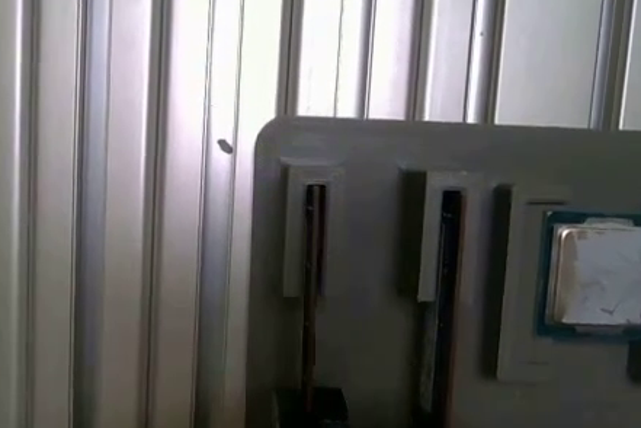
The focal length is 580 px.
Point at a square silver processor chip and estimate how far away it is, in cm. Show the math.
Position in the image: (603, 277)
Opposite edges: (600, 328), (609, 221)
Apparent size = √((609 − 600)² + (328 − 221)²) = 107 px
True size ≈ 3.1 cm
Depth = focal length × true size ÷ apparent size = 580 × 3.1 ÷ 107 = 16.8 cm
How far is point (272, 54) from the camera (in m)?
0.175
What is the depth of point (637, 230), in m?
0.162
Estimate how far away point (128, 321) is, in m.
0.183
